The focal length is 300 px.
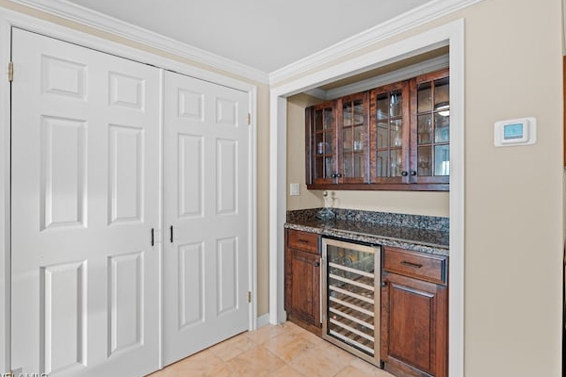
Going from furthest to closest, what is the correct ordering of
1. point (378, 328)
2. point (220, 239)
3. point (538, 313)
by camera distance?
1. point (220, 239)
2. point (378, 328)
3. point (538, 313)

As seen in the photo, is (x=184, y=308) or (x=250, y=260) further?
(x=250, y=260)

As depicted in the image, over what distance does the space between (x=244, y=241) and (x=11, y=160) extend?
5.35ft

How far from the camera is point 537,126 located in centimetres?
139

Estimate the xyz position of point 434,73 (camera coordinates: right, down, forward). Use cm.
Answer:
(107, -80, 207)

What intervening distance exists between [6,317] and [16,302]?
8 cm

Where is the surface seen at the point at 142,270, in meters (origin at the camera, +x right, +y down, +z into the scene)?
(-0.96, 0.56, 2.02)

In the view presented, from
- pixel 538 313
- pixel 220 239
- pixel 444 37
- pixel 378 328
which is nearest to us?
pixel 538 313

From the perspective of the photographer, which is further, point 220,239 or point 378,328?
point 220,239

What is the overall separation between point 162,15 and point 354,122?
1.65m

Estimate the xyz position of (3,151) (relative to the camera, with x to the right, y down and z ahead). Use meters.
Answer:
(-1.44, -0.19, 1.53)

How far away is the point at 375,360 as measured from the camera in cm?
207

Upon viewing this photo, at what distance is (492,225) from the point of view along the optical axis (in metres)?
1.53

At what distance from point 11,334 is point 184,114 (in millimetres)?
1620

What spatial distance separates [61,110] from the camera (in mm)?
1699

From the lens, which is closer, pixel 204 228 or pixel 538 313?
pixel 538 313

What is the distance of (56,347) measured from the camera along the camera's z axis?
1687 millimetres

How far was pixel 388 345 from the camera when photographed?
1.99 m

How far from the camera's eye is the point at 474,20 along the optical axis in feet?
5.18

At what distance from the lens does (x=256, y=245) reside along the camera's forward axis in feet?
8.81

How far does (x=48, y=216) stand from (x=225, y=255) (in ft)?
4.06

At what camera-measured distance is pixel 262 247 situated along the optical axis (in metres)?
2.75

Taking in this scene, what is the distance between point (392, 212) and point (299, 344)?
4.55 feet
